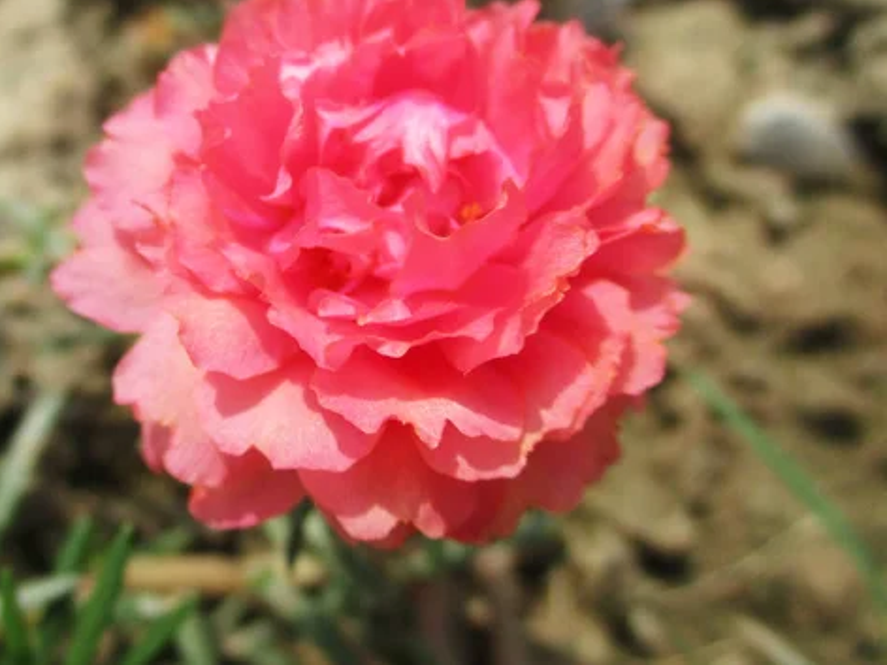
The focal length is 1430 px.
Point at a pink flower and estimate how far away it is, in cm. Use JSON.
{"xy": [381, 255], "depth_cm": 8.4}
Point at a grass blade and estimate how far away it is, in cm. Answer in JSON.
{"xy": [797, 485], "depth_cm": 11.3}
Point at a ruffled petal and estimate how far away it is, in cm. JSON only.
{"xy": [279, 421], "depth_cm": 8.1}
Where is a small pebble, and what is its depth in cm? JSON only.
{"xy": [797, 138], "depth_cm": 13.3}
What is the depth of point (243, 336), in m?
0.082
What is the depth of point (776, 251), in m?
0.133
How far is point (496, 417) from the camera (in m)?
0.081
